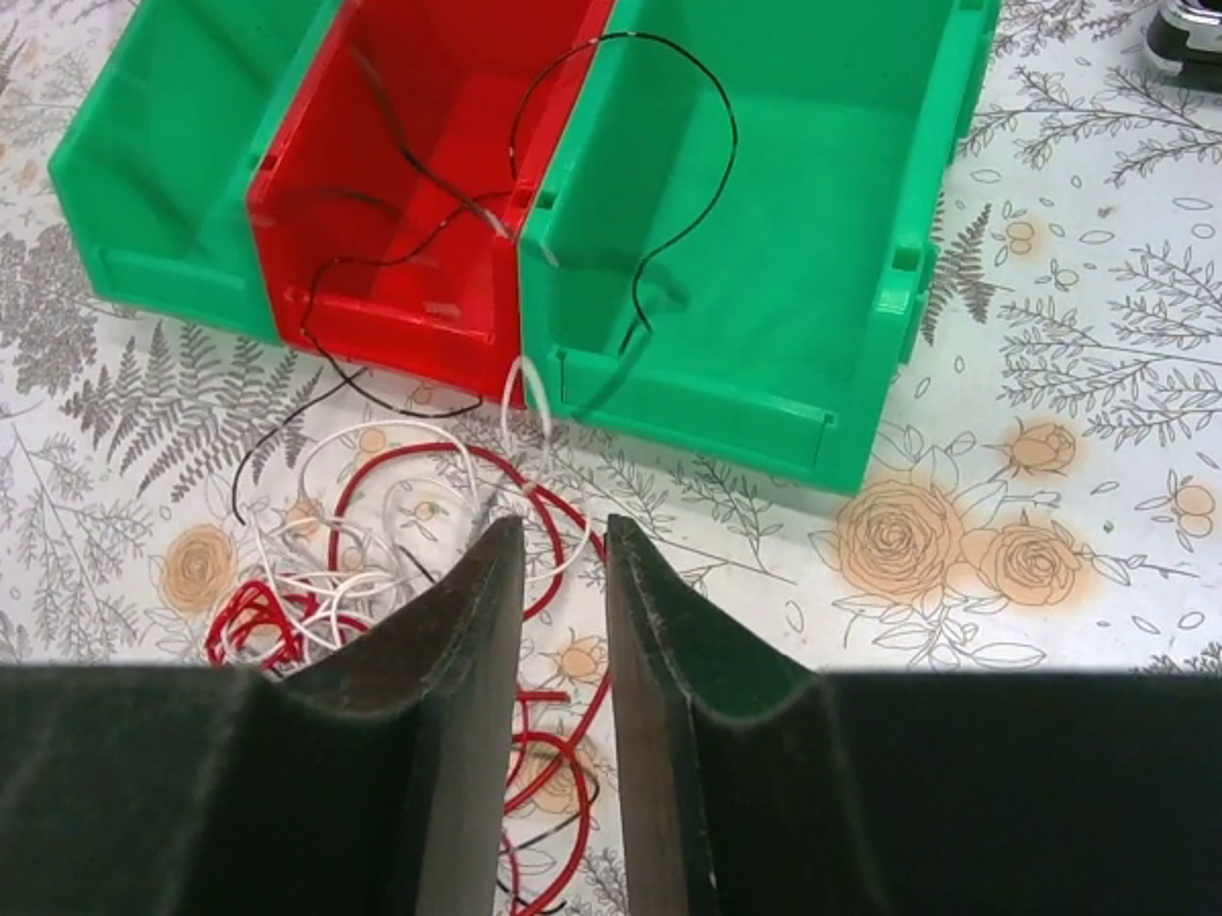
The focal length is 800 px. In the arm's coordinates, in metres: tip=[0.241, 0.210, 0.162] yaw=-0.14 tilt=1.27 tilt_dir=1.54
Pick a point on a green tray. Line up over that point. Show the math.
Green tray: pixel (847, 43)
Spot straight below the gripper: (699, 639)
Error right in the image ≈ 0.075 m
Error up in the image ≈ 0.214 m
Image right, in the arm's axes = (cos(yaw), sin(yaw)) = (cos(-0.14), sin(-0.14)) = (0.990, -0.140)
Image up, in the arm's axes = (-sin(yaw), cos(yaw)) = (0.140, 0.990)
Move = error right * image right + error up * image up = 0.075 * (0.990, -0.140) + 0.214 * (0.140, 0.990) = (0.104, 0.201) m
Target = tip + move = (0.241, 0.210) + (0.104, 0.201) = (0.345, 0.411) m
Length of the move = sqrt(0.104^2 + 0.201^2) = 0.226 m
Already lined up (within 0.02 m)? 0.226 >= 0.02, so no
